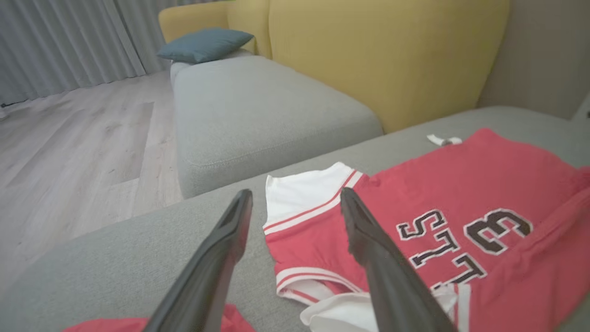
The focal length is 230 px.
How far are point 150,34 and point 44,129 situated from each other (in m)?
1.787

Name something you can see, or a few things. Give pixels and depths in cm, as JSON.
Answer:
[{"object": "grey ottoman", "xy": [258, 110], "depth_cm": 62.3}, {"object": "garment", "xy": [484, 184], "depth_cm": 29.8}]

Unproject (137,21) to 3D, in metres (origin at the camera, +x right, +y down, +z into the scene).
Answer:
(-1.914, -1.880, 2.626)

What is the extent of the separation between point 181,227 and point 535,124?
0.698m

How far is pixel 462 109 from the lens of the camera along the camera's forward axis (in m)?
0.659

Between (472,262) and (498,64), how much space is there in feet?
2.327

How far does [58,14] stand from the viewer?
2272 millimetres

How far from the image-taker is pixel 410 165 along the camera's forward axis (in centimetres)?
34.1

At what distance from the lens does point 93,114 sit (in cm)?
183.4

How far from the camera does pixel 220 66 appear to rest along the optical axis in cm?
113.9

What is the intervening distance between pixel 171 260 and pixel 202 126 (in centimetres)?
41.7

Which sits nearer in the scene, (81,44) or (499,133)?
(499,133)

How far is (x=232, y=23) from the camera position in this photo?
208.7 cm

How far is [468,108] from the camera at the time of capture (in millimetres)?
672

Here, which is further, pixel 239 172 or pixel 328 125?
pixel 328 125

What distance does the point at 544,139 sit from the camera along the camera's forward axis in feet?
1.299

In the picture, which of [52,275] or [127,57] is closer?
[52,275]

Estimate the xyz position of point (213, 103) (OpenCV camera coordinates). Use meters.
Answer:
(-0.253, -0.224, 0.696)
